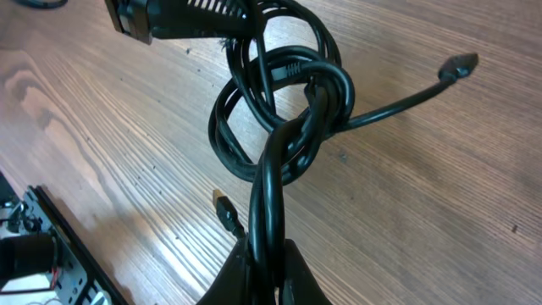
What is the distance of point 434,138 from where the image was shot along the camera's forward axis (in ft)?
0.872

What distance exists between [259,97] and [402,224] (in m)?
0.191

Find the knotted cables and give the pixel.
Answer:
[279, 110]

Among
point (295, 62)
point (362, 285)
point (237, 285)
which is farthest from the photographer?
point (362, 285)

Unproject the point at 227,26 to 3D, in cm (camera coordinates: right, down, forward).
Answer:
(-2.8, -8.7, 19.1)

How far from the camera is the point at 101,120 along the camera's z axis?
0.472 meters

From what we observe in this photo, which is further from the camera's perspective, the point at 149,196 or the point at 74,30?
the point at 74,30

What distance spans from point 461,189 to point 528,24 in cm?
16.1

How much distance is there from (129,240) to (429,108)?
0.430m

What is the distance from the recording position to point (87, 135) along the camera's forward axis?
1.581ft

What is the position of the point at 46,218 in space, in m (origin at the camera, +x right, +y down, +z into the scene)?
(-0.373, 0.111, 0.457)

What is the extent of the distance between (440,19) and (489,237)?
215mm

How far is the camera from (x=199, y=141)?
1.247ft

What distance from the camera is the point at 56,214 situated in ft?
1.567

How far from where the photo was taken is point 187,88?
1.319ft

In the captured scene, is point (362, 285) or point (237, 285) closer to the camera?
point (237, 285)

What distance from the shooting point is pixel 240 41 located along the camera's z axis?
0.205 meters

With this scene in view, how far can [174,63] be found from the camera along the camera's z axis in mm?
419
